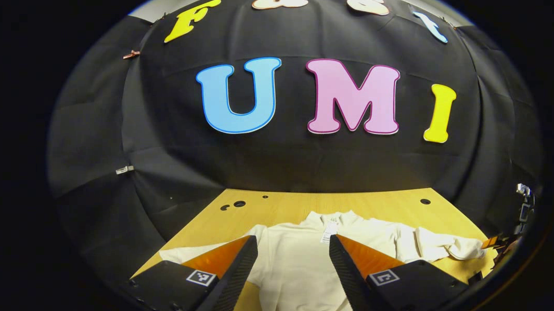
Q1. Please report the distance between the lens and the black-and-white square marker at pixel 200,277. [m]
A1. 0.062 m.

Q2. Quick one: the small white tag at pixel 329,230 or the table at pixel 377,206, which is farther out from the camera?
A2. The table.

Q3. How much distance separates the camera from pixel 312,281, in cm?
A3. 25.2 cm.

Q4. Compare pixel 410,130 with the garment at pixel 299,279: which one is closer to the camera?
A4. The garment at pixel 299,279.

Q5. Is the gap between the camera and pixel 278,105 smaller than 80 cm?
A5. Yes.

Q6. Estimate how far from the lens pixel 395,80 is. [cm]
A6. 44.3 cm.

